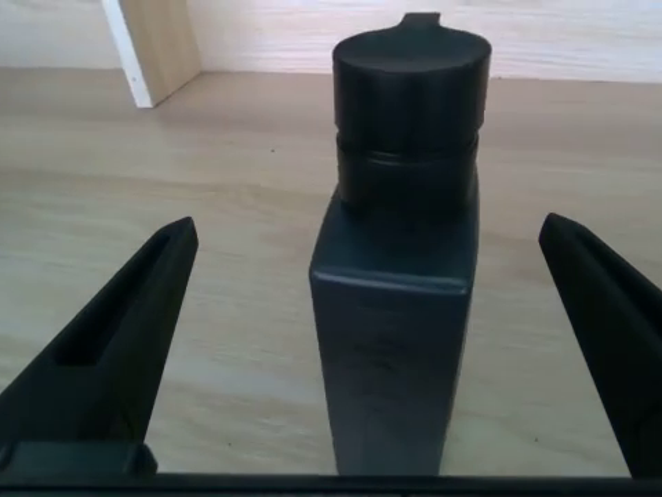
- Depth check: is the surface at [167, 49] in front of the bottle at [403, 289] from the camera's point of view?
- No.
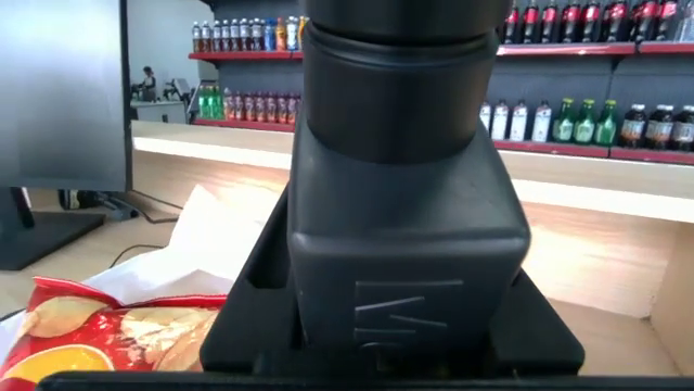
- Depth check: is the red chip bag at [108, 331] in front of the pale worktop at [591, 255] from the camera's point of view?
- Yes.
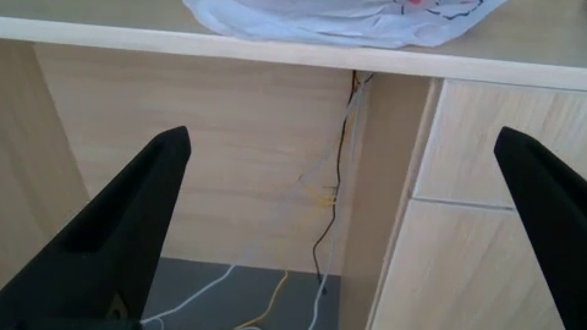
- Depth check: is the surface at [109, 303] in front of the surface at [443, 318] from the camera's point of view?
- Yes.
